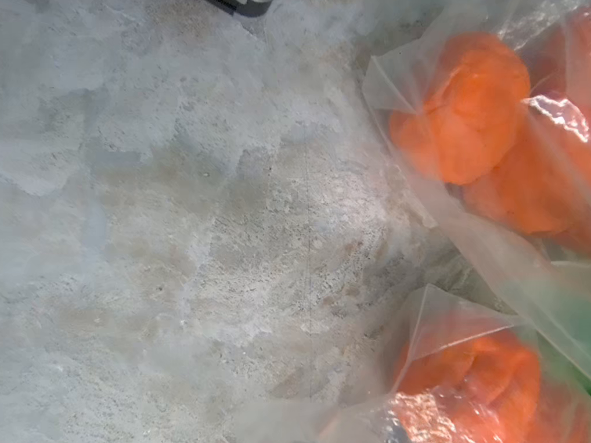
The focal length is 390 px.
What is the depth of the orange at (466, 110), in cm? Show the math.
True span ≈ 5.0 cm
Opposite edges: (431, 82), (511, 146)
Span in pixels = √((511 - 431)² + (146 - 82)²) = 102 px
Depth = focal length · true span / span in pixels = 390 · 5.0 / 102 = 19.1 cm
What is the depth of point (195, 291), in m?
0.198
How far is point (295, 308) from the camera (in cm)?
21.6
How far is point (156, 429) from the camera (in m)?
0.196
